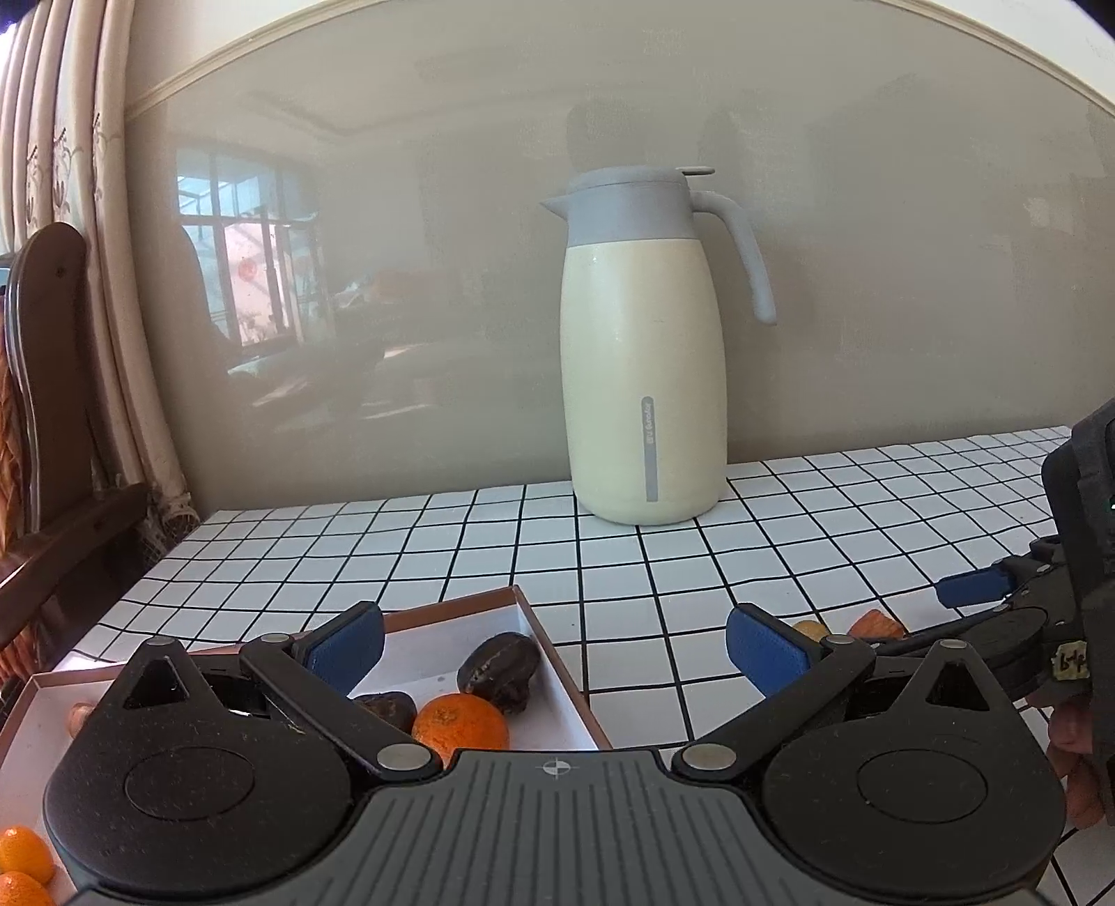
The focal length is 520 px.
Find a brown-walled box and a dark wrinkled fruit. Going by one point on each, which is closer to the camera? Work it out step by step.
Brown-walled box: pixel (431, 640), depth ≈ 25.6 cm
Dark wrinkled fruit: pixel (497, 671), depth ≈ 22.2 cm
Compare the depths: 22.2 < 25.6
Answer: dark wrinkled fruit
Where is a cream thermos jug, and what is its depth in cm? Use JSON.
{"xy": [644, 385], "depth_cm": 35.7}
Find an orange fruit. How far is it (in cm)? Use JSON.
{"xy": [454, 721], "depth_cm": 19.5}
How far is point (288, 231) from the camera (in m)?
0.442
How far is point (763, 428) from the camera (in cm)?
50.9
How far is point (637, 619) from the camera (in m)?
0.301
